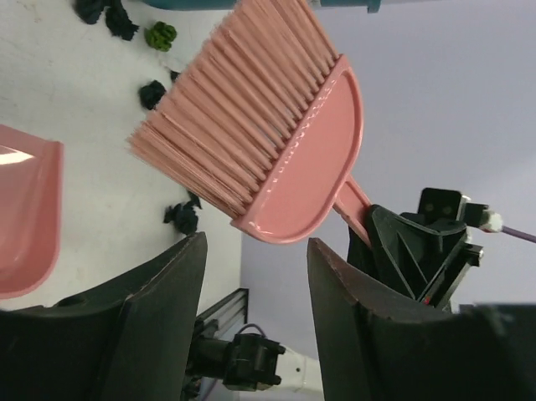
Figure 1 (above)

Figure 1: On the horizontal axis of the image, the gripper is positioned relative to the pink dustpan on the right.
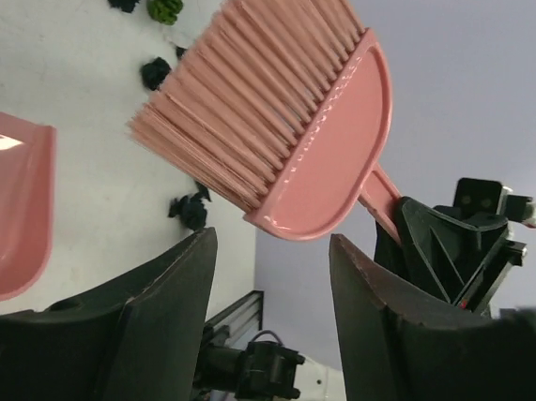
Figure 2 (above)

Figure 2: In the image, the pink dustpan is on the left.
